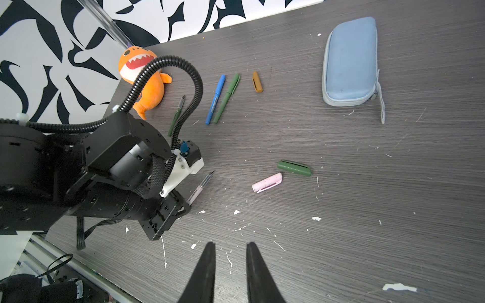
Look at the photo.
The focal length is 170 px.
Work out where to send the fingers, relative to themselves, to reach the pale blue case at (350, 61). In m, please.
right 0.217; up 0.089; forward 0.277
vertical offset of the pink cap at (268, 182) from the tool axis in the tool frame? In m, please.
down 0.097
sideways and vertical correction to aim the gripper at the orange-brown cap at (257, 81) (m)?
right 0.065; up 0.048
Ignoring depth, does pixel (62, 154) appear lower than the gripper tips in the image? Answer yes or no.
no
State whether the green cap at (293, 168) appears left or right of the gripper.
right
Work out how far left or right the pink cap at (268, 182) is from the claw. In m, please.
right 0.069
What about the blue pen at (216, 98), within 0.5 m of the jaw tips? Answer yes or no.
yes
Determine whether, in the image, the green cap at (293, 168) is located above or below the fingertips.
above
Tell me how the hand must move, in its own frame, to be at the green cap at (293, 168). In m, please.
right 0.114; down 0.072; forward 0.197
